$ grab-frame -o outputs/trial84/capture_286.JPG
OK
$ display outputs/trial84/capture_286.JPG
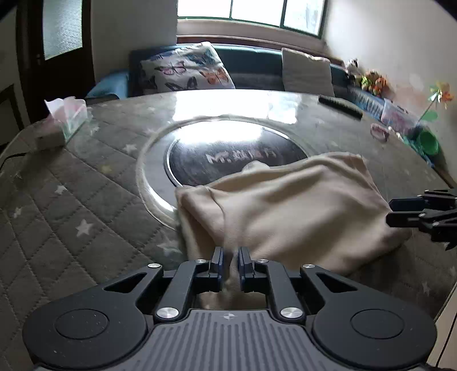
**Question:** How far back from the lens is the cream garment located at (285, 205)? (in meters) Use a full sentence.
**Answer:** The cream garment located at (285, 205) has a depth from the camera of 0.203 meters.

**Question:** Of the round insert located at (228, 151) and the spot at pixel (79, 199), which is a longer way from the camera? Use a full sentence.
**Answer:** Between the round insert located at (228, 151) and the spot at pixel (79, 199), the more distant from the lens is the round insert located at (228, 151).

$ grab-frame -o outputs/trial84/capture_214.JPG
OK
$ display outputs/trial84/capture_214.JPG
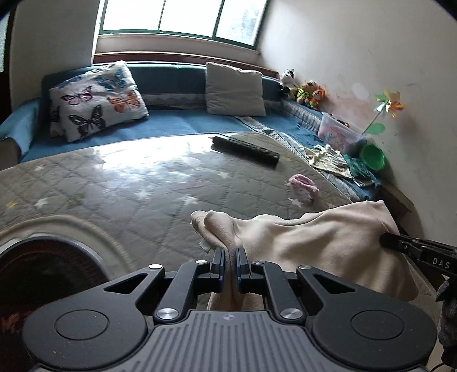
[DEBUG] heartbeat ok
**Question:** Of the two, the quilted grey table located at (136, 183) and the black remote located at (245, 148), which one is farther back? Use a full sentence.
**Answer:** In terms of distance to the camera, between the quilted grey table located at (136, 183) and the black remote located at (245, 148) the larger belongs to the black remote.

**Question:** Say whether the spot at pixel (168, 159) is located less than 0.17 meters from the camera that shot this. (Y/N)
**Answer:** N

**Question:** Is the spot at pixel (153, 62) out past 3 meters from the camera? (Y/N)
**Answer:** N

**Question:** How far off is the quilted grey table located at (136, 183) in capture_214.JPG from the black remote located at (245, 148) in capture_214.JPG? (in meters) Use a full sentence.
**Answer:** The vector from the black remote located at (245, 148) in capture_214.JPG to the quilted grey table located at (136, 183) in capture_214.JPG has a length of 0.254 meters.

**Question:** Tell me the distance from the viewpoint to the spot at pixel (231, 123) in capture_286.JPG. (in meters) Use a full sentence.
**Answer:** The spot at pixel (231, 123) in capture_286.JPG sits 0.397 meters from the camera.

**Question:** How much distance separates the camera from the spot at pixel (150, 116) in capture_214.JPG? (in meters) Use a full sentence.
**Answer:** Looking through the camera, the spot at pixel (150, 116) in capture_214.JPG is about 1.339 meters away.

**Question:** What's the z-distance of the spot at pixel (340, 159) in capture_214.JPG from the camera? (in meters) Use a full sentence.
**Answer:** Relative to the camera, the spot at pixel (340, 159) in capture_214.JPG sits at a depth of 1.343 meters.

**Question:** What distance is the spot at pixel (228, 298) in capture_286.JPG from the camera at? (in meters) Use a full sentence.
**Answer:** The spot at pixel (228, 298) in capture_286.JPG is at a depth of 0.140 meters.

